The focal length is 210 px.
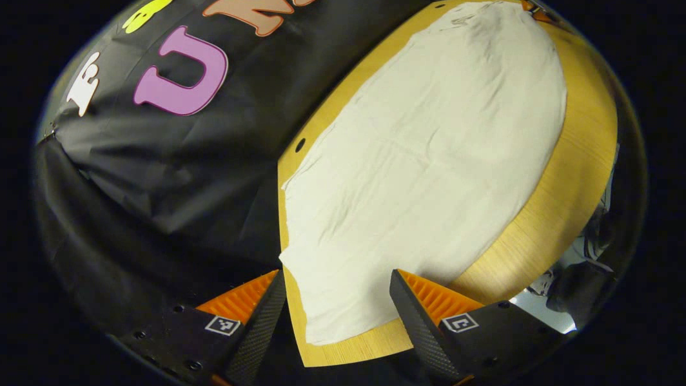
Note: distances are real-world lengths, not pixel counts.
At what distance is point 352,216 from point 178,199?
2.166ft

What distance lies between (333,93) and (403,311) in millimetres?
712

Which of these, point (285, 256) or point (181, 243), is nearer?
point (285, 256)

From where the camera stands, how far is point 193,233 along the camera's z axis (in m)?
0.63

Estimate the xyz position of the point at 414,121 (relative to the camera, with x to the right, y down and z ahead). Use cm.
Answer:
(9.9, -11.0, 25.4)

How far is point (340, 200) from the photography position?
309 mm

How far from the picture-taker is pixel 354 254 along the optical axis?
0.769 ft

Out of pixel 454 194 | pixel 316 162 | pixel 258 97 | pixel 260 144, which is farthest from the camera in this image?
pixel 260 144

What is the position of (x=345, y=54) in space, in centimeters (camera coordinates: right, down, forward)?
(1.3, -53.6, 55.6)

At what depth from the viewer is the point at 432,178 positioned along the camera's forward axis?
198 millimetres

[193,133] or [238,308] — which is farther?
[193,133]

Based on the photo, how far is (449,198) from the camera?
0.575ft

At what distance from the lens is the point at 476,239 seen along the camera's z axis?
139 millimetres

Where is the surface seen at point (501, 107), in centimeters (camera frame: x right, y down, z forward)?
(16.8, -9.9, 15.1)

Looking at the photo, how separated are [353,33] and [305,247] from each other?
751 millimetres

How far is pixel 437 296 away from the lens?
0.10 m

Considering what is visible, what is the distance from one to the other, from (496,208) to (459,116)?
5.05 inches

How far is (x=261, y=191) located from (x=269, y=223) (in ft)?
0.56

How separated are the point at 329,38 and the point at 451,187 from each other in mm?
671

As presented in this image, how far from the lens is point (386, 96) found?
0.34 m

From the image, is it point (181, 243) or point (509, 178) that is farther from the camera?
point (181, 243)

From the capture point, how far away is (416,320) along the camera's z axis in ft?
0.28

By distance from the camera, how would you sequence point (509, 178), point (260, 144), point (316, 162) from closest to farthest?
point (509, 178) → point (316, 162) → point (260, 144)
